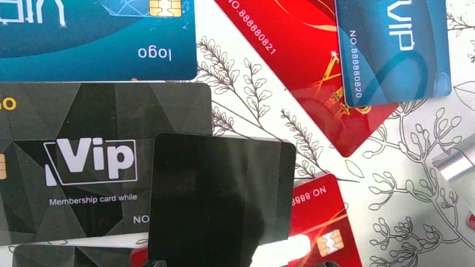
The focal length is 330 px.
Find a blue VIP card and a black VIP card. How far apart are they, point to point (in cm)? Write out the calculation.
Blue VIP card: pixel (6, 31), depth ≈ 10.4 cm
Black VIP card: pixel (50, 141), depth ≈ 10.9 cm
Offset across the image ≈ 3.7 cm
Depth offset = 10.9 − 10.4 = 0.5 cm
Straight-line distance = √(offset across the image² + depth offset²) = √(3.7² + 0.5²) = 3.7 cm
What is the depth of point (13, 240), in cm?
10.9
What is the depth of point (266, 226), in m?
0.130
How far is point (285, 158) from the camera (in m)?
0.129
